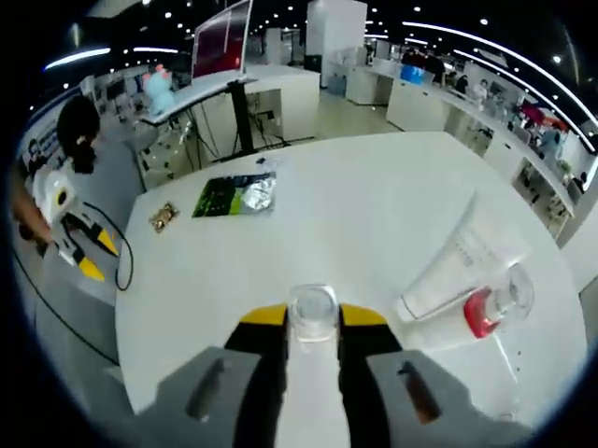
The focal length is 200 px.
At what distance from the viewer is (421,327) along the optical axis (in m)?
0.161

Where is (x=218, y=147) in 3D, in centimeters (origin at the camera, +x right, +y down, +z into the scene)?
(-89.5, -67.3, 162.4)

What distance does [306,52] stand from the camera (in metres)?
3.393

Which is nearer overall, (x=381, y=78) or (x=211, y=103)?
(x=211, y=103)

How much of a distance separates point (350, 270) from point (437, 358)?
7.23 inches

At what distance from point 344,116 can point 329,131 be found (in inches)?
26.40

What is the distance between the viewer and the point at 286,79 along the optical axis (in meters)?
1.444

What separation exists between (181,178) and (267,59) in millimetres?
5466

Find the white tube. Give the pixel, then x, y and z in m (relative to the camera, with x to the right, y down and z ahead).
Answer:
[447,271], at (0.109, 0.043, 0.127)

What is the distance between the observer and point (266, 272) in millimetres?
253

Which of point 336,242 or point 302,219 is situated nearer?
point 336,242

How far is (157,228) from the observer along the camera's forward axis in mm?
292

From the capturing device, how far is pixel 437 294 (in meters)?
0.137

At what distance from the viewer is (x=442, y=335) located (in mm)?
125

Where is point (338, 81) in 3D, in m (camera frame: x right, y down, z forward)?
(0.545, -2.846, 3.323)

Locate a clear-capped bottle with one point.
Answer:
(313, 322)

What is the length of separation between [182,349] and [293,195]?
0.311m

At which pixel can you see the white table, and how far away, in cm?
(355, 205), 34.0 cm

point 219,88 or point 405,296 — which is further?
point 219,88

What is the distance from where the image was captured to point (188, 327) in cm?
19.0
